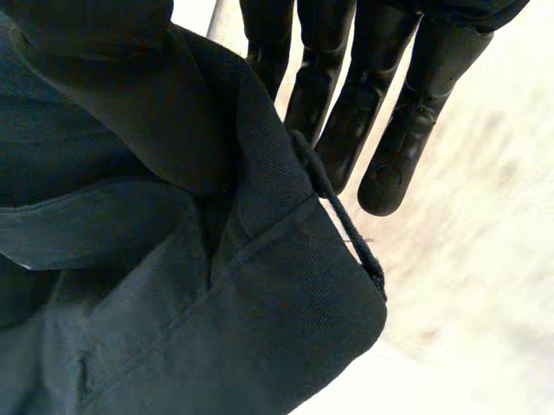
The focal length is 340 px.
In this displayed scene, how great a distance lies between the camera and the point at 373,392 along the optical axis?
519 mm

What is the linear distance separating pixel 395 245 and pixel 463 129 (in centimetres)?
24.2

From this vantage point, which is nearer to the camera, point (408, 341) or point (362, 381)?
point (362, 381)

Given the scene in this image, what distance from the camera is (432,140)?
62.3cm

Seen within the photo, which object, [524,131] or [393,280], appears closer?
[524,131]

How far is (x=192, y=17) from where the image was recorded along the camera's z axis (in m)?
0.93

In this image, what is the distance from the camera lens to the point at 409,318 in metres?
0.65

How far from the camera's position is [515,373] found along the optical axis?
558 millimetres

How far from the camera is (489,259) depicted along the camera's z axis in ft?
1.89

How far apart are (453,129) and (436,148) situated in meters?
0.04

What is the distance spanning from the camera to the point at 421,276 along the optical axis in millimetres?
636

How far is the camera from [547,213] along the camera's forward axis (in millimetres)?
532

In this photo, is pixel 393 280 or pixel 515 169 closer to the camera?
pixel 515 169

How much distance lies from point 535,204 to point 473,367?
29.8 centimetres

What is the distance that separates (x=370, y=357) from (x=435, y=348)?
12.7 cm

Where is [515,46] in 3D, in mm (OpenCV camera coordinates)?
(394, -259, 551)

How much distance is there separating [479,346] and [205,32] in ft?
3.10

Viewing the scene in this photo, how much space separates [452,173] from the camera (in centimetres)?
60.5

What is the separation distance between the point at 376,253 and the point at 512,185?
262mm

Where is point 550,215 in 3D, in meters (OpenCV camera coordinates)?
(0.434, 0.017, 0.529)

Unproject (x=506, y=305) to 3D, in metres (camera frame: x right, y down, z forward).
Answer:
(0.388, 0.169, 0.563)
